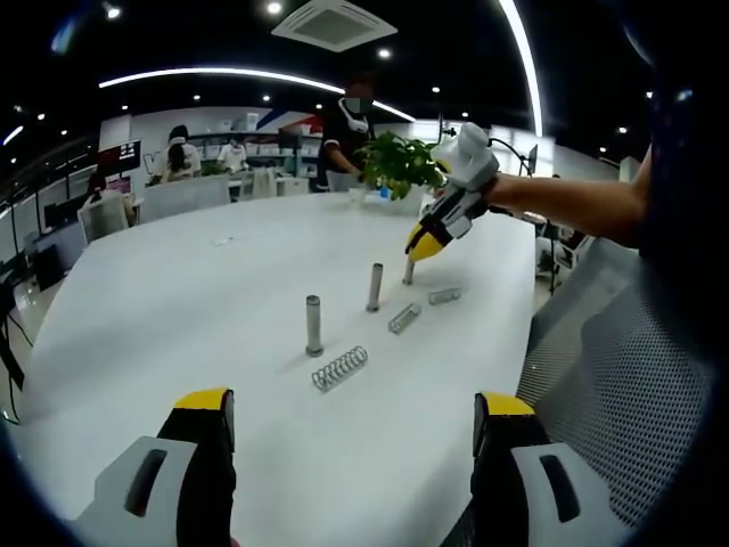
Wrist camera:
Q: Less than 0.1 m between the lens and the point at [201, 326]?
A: nope
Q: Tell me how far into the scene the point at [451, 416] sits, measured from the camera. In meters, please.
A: 0.161
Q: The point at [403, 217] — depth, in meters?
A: 0.863
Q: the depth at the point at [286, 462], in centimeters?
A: 12.0
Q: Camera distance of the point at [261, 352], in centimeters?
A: 21.1
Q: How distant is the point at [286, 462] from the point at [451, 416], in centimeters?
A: 12.9
